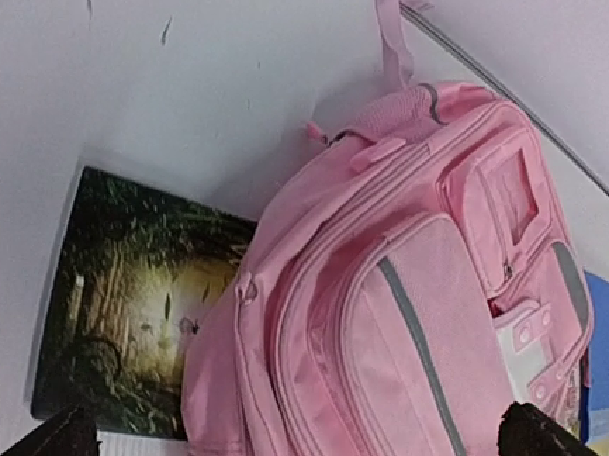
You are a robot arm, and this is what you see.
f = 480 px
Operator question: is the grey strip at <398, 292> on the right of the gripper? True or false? True
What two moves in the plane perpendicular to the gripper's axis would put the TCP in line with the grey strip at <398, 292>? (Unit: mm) It's 54mm to the right and 82mm down in the gripper's frame.
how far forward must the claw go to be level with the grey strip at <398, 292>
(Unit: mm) 157mm from the fingertips.
